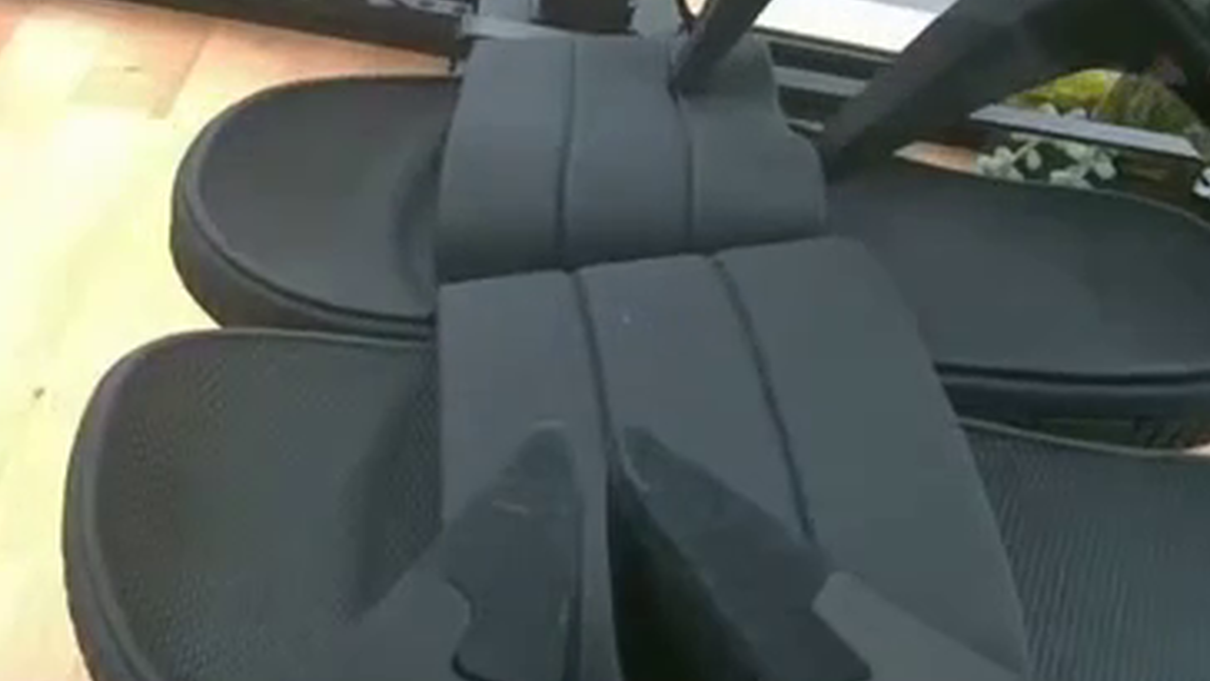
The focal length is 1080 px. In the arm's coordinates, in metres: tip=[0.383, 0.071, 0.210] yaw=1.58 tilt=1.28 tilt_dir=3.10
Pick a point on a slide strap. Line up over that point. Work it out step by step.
Slide strap: pixel (709, 370)
Spot straight below the gripper: below the image
Gap right in the image ~ 0.024 m
Gap up in the image ~ 0.046 m
Image right, in the arm's axes = (cos(yaw), sin(yaw)) = (cos(1.58), sin(1.58)) = (-0.009, 1.000)
Image up, in the arm's axes = (-sin(yaw), cos(yaw)) = (-1.000, -0.009)
Move = gap right * image right + gap up * image up = 0.024 * (-0.009, 1.000) + 0.046 * (-1.000, -0.009) = (-0.046, 0.024) m
Goal = tip + move = (0.383, 0.071) + (-0.046, 0.024) = (0.337, 0.095) m
Length of the move = sqrt((-0.046)**2 + 0.024**2) = 0.052 m
Lined up to begin with (within 0.02 m)? 0.052 >= 0.02, so no
